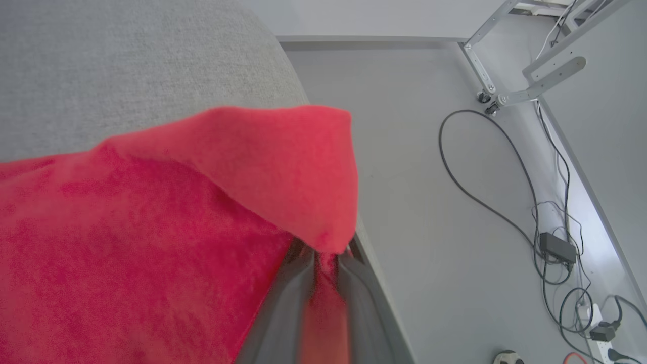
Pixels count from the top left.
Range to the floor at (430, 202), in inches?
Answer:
20.8 in
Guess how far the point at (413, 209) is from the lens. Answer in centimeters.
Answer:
51.8 cm
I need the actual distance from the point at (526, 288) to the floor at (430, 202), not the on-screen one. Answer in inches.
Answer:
11.3 in
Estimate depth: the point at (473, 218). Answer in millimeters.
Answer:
542 mm
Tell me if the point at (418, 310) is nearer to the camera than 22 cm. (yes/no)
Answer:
no
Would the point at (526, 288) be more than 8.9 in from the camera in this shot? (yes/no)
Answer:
yes
